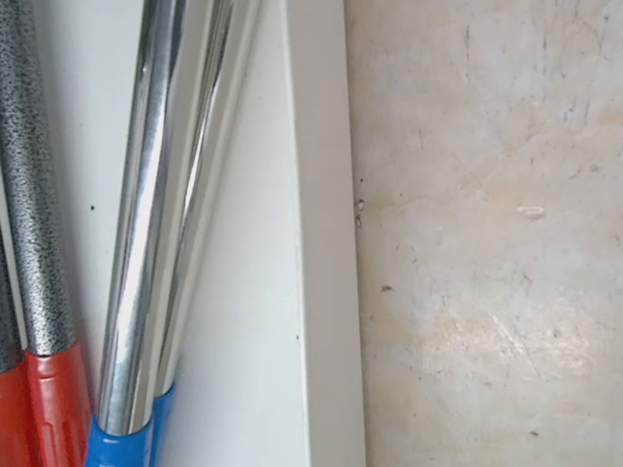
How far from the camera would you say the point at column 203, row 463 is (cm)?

The depth is 34.1 cm.

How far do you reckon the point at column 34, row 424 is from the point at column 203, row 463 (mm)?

Straight line: 87 mm.

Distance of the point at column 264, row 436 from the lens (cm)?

It's roughly 32.0 cm from the lens.

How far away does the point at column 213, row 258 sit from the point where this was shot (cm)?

That's 29.9 cm.

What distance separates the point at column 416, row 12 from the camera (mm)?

I'd estimate 230 mm.

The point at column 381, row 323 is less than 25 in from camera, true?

Yep

